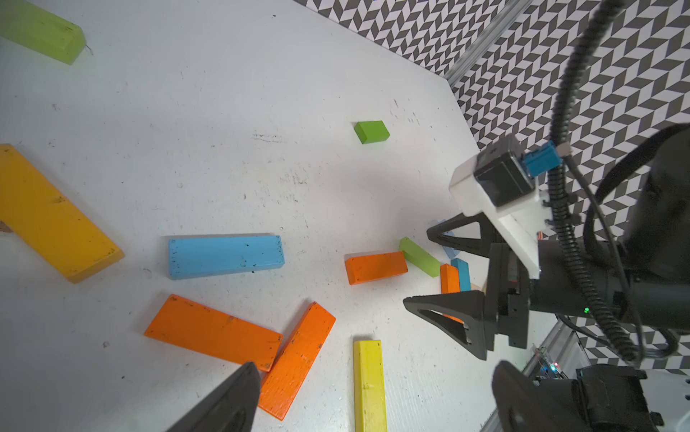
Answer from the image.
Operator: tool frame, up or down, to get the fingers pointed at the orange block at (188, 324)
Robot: down
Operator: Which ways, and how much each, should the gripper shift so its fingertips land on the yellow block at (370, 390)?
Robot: 4mm to the right / 154mm down / 86mm forward
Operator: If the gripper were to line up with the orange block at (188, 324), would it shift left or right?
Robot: left
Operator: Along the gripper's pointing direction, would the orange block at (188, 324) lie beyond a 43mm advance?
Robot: yes
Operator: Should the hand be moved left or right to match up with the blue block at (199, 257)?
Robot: left
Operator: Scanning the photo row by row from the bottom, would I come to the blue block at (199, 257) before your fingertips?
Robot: no
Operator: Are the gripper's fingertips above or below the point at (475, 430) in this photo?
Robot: above
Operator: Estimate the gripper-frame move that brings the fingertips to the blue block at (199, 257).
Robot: 138mm to the left / 21mm down / 107mm forward
